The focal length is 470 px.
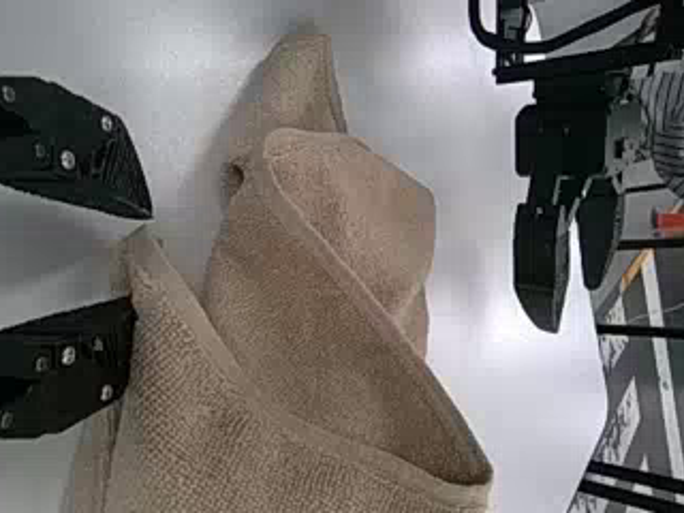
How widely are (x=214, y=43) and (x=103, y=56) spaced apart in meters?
0.06

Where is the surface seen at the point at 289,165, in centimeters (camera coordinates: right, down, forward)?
(-2.8, -4.8, 24.4)

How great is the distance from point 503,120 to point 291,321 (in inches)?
15.36

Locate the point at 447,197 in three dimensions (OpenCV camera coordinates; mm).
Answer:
(91, -51, 410)

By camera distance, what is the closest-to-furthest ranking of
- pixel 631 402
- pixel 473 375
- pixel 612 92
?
pixel 612 92 < pixel 473 375 < pixel 631 402

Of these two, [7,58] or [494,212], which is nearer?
[7,58]

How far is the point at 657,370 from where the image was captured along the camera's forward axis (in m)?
4.96

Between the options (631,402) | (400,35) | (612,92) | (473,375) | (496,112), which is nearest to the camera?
(612,92)

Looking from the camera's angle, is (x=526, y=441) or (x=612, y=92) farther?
(x=526, y=441)

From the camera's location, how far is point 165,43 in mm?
224

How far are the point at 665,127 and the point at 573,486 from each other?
149.6 cm

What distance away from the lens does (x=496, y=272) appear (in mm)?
470

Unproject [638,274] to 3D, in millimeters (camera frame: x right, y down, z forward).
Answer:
(2855, 175, 4653)

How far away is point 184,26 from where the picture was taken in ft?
0.76

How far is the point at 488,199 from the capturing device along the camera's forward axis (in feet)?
1.53

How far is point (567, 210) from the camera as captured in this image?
328 millimetres

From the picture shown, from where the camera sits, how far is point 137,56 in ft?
0.70

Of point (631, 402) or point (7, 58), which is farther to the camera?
point (631, 402)

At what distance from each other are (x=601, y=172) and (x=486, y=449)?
26.3 cm

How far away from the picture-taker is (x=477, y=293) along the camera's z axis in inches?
17.35

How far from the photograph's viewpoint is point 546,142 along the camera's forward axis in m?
0.33

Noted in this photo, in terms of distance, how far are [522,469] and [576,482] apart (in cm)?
16.5

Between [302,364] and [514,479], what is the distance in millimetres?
361
